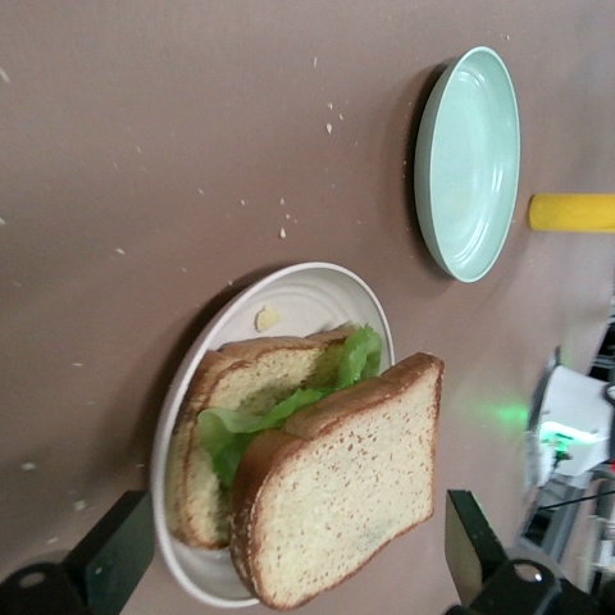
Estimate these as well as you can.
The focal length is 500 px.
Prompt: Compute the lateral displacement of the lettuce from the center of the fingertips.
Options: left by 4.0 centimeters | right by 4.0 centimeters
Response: left by 4.0 centimeters

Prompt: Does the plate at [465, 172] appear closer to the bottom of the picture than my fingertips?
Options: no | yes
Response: no

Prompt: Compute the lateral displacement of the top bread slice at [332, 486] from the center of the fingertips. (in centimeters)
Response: Right by 1.0 centimeters

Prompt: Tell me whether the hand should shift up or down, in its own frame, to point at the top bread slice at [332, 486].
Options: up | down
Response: down

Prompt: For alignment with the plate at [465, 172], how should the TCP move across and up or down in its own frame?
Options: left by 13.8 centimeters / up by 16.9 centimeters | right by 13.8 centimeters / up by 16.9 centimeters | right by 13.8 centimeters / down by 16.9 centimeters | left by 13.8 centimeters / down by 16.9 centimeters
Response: right by 13.8 centimeters / up by 16.9 centimeters

